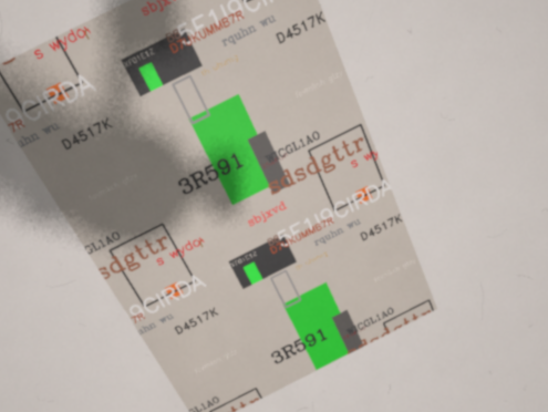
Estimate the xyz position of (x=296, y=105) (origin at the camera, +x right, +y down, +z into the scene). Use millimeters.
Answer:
(15, -67, 320)

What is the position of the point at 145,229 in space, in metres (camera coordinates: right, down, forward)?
(-0.088, 0.016, 0.322)

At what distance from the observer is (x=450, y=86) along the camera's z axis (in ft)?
1.11

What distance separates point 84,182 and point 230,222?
0.10 metres

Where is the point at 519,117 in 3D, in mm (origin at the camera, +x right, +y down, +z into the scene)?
(178, -64, 356)

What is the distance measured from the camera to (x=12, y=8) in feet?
0.89

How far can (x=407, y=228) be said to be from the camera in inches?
14.27

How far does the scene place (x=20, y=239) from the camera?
0.31 meters

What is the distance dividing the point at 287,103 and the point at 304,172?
4.9 cm

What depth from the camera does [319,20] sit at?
309 millimetres

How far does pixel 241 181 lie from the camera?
0.33 meters

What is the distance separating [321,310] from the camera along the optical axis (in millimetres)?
366

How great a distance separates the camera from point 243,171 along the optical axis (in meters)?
0.33

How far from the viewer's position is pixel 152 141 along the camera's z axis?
12.11 inches
